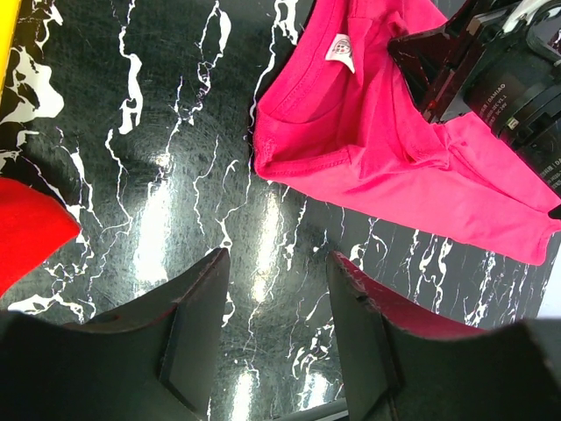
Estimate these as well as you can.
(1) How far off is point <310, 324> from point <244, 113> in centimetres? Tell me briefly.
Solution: About 22.9 cm.
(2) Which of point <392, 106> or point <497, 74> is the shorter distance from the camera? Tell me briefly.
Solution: Should be point <497, 74>.
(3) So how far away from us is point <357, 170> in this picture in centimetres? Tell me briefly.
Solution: Approximately 26.9 cm.
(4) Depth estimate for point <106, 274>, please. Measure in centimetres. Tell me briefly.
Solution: Looks like 24.7 cm.
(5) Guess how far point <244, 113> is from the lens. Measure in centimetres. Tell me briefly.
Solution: Roughly 27.3 cm from the viewpoint.
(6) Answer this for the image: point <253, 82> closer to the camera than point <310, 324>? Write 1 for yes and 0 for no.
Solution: 1
